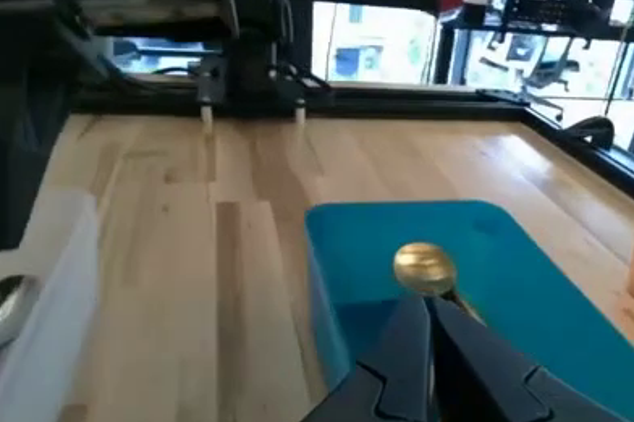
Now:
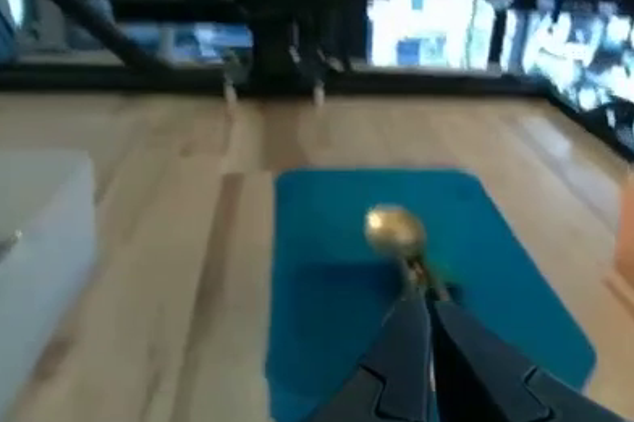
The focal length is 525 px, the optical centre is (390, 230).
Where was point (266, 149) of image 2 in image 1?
[256, 175]
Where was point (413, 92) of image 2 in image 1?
[391, 112]
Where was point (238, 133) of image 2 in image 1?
[222, 157]
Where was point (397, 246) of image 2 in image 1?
[428, 283]
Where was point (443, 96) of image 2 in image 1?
[423, 116]
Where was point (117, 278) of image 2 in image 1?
[125, 327]
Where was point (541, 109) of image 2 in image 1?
[517, 129]
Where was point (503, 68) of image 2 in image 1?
[477, 88]
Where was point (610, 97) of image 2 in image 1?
[586, 119]
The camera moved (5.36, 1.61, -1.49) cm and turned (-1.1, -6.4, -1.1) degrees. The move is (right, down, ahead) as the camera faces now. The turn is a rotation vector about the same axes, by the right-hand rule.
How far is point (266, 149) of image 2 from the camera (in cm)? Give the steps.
In image 1: (256, 175)
Lens distortion: small
Corrected for the turn = (256, 175) rotated by (1.1, 6.4, 1.1) degrees = (318, 164)
Disparity in x = 318 − 266 = 52 px
Pixels from centre = 318 − 390 = -72 px
Depth = (focal length × move right − pixels from centre × move ahead) ÷ disparity = (525 × 5.36 − (-72) × (-1.49)) ÷ 52 = (2814 − 107.28) ÷ 52 = 2706.72 ÷ 52 = 52.1 cm
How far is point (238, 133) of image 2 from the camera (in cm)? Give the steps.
In image 1: (222, 157)
Lens distortion: small
Corrected for the turn = (222, 157) rotated by (1.1, 6.4, 1.1) degrees = (286, 146)
Disparity in x = 286 − 238 = 48 px
Pixels from centre = 286 − 390 = -104 px
Depth = (focal length × move right − pixels from centre × move ahead) ÷ disparity = (525 × 5.36 − (-104) × (-1.49)) ÷ 48 = (2814 − 154.96) ÷ 48 = 2659.04 ÷ 48 = 55.4 cm
